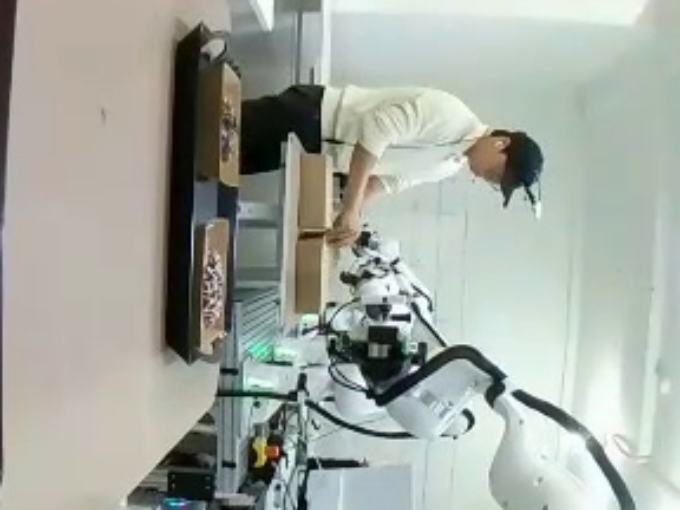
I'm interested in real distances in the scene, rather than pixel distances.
If I drew a straight line from point (459,204) to point (327,242), how long would it be?

Straight line: 2.53 m.

From the viewpoint of this shot, is point (48,310) under 1 m away? Write 1 for yes and 0 for no.

1

Point (459,204): less than 3 m from camera? Write 1 for yes and 0 for no.

0

Say which is nearer to the lens: point (319,38) or point (41,166).

Looks like point (41,166).

Is point (615,419) set back farther from the camera than point (327,242)? Write 1 for yes and 0 for no.

1

What's the camera's distance to point (667,190)?

The camera is 4.36 m from point (667,190).

